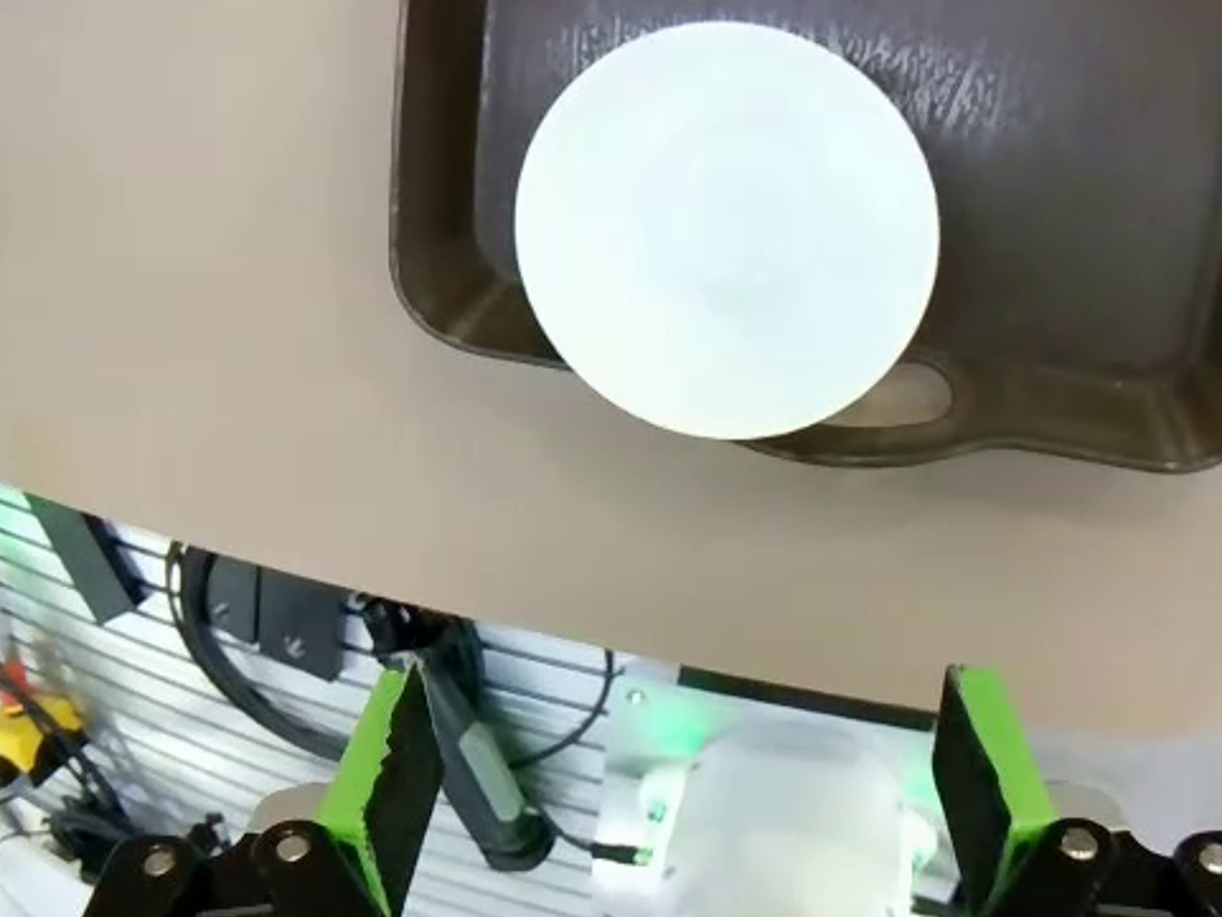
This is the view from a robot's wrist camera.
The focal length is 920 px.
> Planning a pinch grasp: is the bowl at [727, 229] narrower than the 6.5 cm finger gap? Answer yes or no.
No
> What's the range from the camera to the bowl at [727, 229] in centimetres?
About 23.7 cm
